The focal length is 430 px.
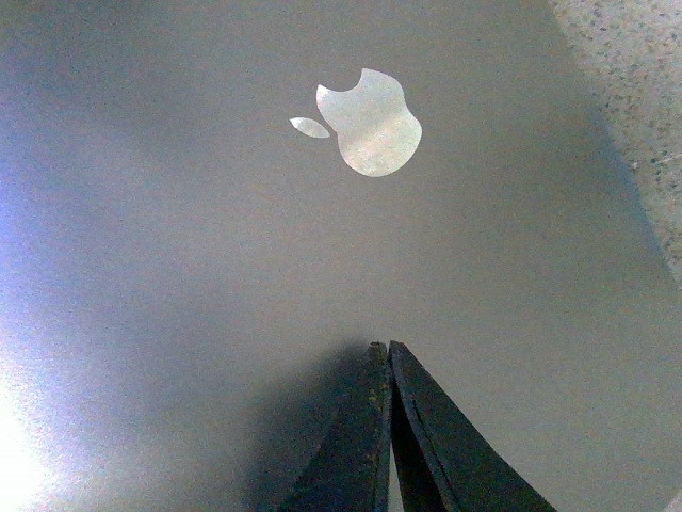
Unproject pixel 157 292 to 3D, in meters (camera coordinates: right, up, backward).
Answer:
(-0.038, -0.006, -0.087)

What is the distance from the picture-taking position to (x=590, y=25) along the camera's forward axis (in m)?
0.182

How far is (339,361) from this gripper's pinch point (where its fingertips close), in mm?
9

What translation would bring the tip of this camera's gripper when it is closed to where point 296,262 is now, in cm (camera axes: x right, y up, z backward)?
(-1.8, 2.2, 0.0)

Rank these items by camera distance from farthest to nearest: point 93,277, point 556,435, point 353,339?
1. point 556,435
2. point 353,339
3. point 93,277

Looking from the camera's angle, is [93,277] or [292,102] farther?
[292,102]

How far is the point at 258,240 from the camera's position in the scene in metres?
0.097

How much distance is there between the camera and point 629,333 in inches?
6.05

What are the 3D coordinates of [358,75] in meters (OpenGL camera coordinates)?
(0.005, 0.050, -0.114)

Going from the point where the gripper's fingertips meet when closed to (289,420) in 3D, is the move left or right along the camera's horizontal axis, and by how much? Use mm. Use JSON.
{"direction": "left", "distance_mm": 19}

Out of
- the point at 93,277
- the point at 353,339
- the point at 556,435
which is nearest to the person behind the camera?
the point at 93,277

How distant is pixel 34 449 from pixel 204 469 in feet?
0.099

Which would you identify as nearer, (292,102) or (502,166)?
(292,102)

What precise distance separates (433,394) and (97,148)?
8.1 cm

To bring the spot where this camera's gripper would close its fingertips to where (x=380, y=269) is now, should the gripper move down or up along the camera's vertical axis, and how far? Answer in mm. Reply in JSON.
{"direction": "up", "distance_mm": 20}

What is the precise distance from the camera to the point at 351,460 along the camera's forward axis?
6.3 cm

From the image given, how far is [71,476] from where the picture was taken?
0.076 meters

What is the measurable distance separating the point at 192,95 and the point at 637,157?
0.183 m

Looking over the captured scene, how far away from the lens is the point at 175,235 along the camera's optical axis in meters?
0.089

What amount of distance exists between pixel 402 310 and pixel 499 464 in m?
0.051

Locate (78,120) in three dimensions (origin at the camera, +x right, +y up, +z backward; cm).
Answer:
(-5.2, 2.8, -8.4)

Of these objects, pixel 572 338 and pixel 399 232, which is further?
pixel 572 338

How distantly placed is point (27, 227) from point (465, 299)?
0.339 ft

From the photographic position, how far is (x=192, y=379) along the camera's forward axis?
87 millimetres

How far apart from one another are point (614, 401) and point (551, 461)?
0.036 meters

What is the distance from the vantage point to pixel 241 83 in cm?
9.9

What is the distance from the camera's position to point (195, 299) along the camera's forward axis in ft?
0.294
